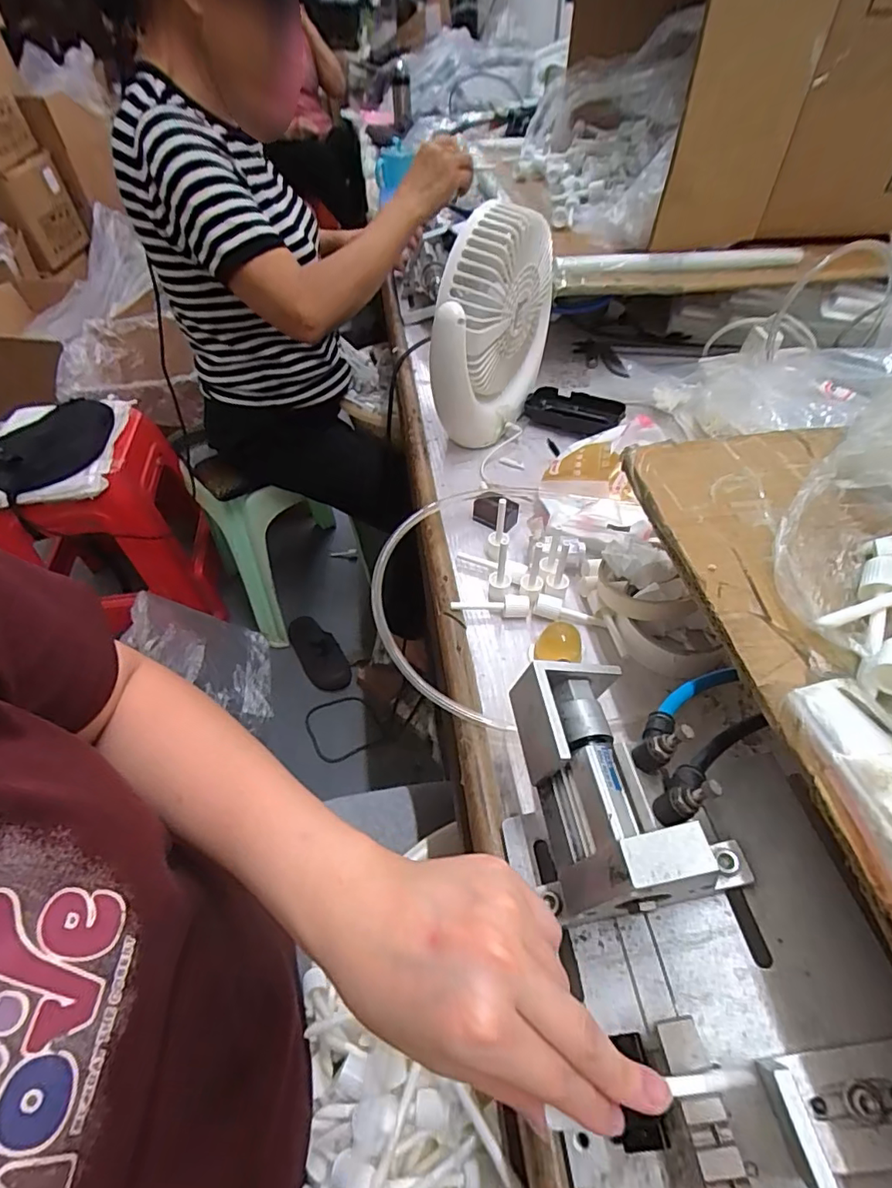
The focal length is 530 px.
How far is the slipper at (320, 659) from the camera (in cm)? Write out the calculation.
Edge pixels: (298, 617), (341, 691)
True span across the line of sight ≈ 19.9 cm
Apparent span = √((341 − 298)² + (691 − 617)²) = 86 px
Depth = focal length × true span ÷ apparent span = 530 × 19.9 ÷ 86 = 122.6 cm
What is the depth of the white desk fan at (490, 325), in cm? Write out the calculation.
Edge pixels: (510, 202), (471, 449)
True span across the line of sight ≈ 26.1 cm
Apparent span = √((510 − 471)² + (449 − 202)²) = 250 px
Depth = focal length × true span ÷ apparent span = 530 × 26.1 ÷ 250 = 55.3 cm
